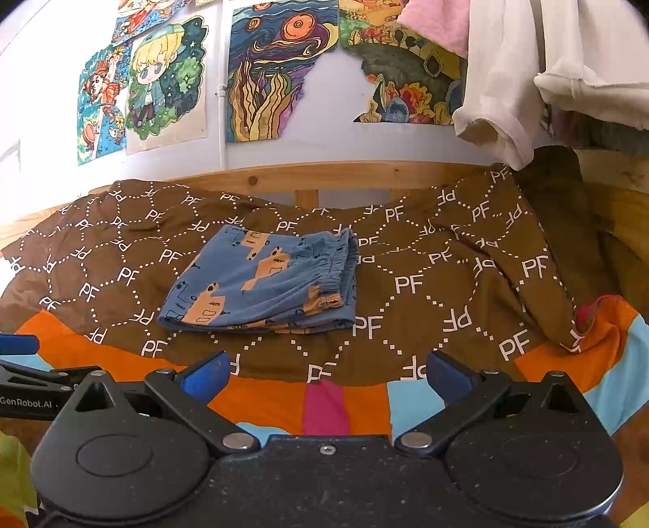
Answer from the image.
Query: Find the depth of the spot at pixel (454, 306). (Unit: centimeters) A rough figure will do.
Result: 30 centimeters from the camera.
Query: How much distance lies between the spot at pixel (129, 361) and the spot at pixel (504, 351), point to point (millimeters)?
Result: Best guess: 398 millimeters.
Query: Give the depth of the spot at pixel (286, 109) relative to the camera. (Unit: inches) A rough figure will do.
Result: Close to 23 inches.
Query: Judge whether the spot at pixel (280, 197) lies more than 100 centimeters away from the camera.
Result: no
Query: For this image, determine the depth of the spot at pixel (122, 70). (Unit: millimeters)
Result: It's about 548 millimeters away.
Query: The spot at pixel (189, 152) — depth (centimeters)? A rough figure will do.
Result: Roughly 63 centimeters from the viewpoint.
